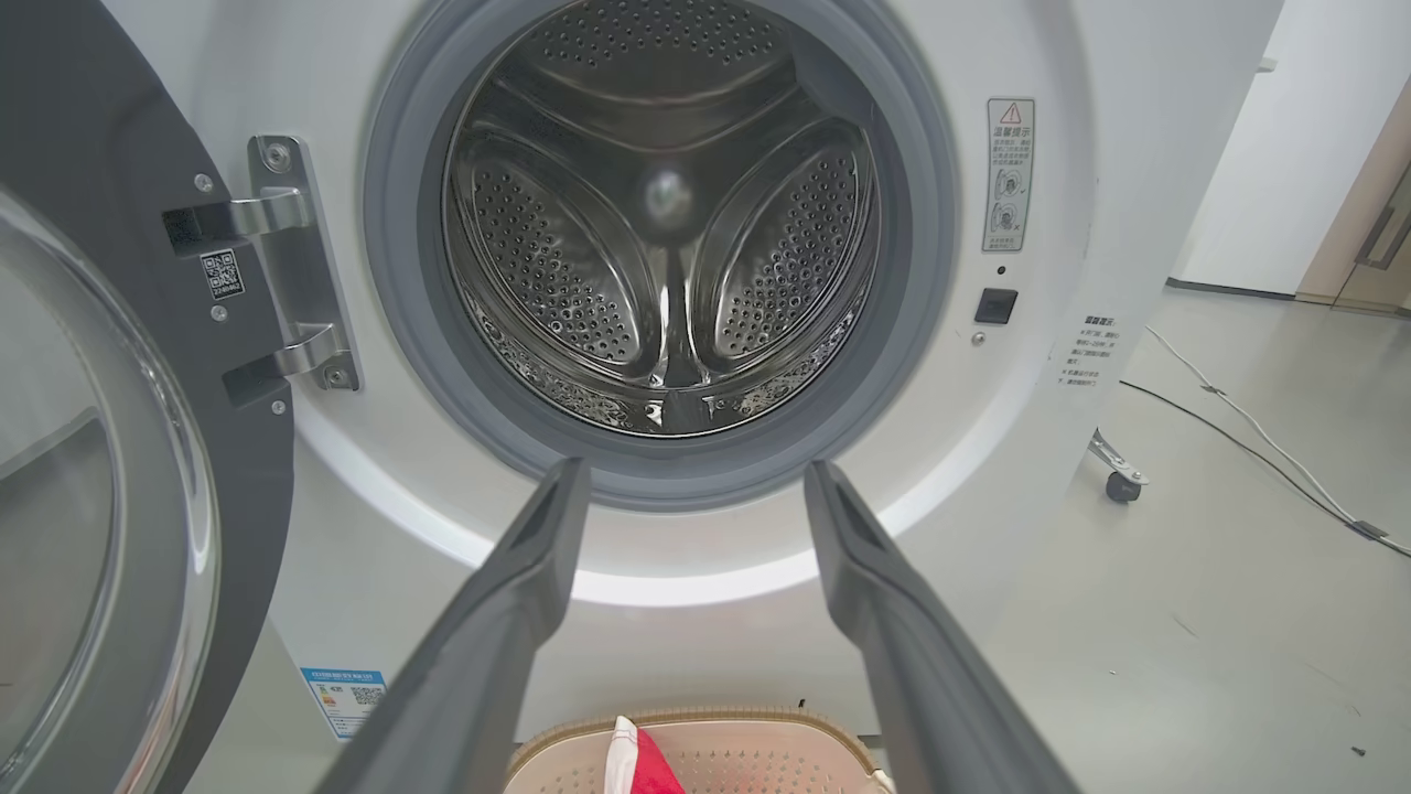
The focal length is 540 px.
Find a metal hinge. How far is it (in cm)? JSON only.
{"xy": [277, 216], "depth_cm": 24.7}
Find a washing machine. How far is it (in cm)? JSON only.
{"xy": [438, 244], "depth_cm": 30.3}
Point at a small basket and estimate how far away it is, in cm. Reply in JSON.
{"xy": [742, 751], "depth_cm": 41.3}
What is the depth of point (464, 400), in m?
0.325
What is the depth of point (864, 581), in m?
0.071
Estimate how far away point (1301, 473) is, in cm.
108.8
